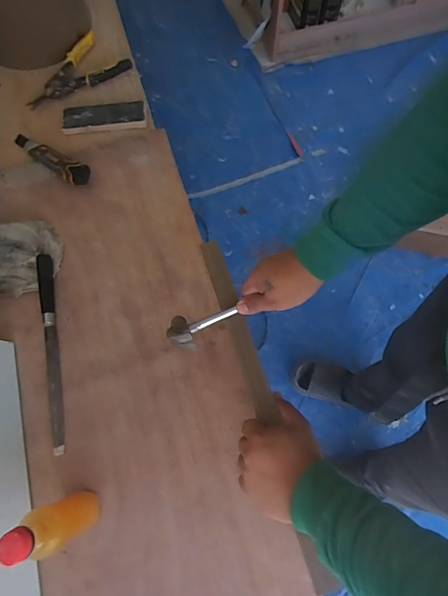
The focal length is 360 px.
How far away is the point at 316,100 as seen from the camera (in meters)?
1.549

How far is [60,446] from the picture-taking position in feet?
1.758

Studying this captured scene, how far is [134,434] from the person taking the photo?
0.545m

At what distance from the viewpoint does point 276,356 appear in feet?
3.818

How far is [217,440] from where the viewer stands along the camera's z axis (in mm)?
537

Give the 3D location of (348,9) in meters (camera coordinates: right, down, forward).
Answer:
(0.542, -1.262, 1.565)

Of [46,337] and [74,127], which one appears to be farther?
[74,127]

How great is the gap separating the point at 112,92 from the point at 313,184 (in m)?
0.854

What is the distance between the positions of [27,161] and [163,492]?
69.3 centimetres

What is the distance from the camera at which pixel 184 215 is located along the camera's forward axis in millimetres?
673

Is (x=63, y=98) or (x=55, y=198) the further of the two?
(x=63, y=98)

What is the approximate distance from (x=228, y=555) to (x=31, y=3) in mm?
1096

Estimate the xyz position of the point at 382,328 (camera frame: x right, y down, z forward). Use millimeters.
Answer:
(537, 104, 1211)

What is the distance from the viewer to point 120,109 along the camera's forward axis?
756 millimetres

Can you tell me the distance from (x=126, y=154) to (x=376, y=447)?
1.030m

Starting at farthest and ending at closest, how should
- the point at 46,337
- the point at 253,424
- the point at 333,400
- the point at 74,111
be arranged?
the point at 333,400 > the point at 74,111 > the point at 46,337 > the point at 253,424

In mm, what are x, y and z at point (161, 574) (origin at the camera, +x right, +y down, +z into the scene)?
(-84, 372, 481)

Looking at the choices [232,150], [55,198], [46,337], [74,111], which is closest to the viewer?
[46,337]

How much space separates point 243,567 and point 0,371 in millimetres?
462

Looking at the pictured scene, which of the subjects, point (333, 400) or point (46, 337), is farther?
point (333, 400)

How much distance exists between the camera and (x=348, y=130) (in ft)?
4.873

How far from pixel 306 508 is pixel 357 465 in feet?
2.469

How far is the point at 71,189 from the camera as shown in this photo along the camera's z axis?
694mm
